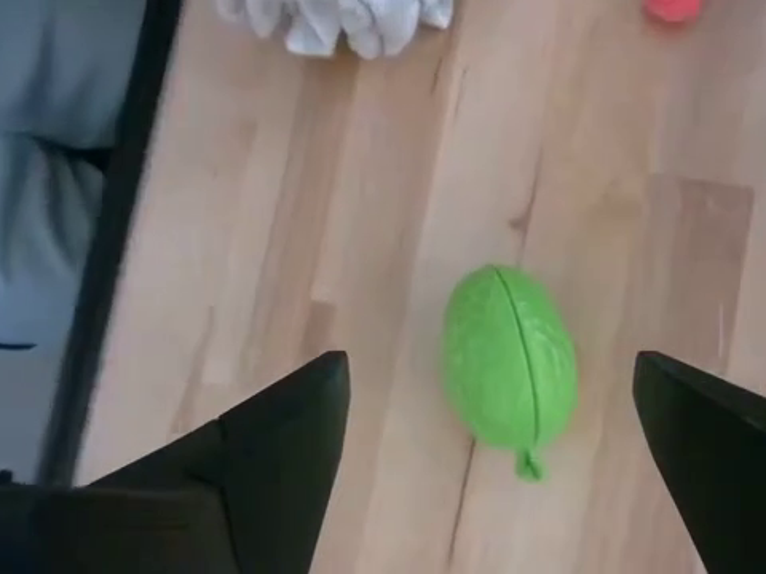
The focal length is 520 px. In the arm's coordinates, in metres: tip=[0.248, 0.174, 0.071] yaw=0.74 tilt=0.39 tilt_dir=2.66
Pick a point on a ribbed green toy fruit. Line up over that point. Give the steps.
Ribbed green toy fruit: at (511, 361)
Going straight down, the gripper lands at: (507, 339)
Error right in the picture ≈ 0.001 m
Error up in the picture ≈ -0.008 m
Picture right, in the arm's axes = (cos(yaw), sin(yaw)) = (cos(0.74), sin(0.74)) = (0.738, 0.674)
Picture up, in the arm's axes = (-sin(yaw), cos(yaw)) = (-0.674, 0.738)
Move = error right · picture right + error up · picture up = 0.001 · (0.738, 0.674) + (-0.008) · (-0.674, 0.738) = (0.006, -0.005) m
New position = tip + move = (0.248, 0.174) + (0.006, -0.005) = (0.254, 0.169) m
Length of the move = √(0.006² + (-0.005)²) = 0.008 m
Lined up before moving (within 0.02 m)? 0.008 < 0.02, so yes
